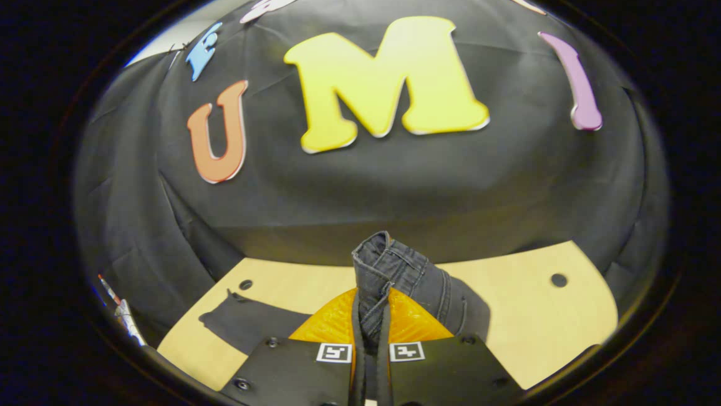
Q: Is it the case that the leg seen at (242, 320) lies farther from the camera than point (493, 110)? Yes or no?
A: yes
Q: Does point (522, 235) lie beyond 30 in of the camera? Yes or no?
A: no
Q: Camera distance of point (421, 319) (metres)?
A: About 0.089 m.
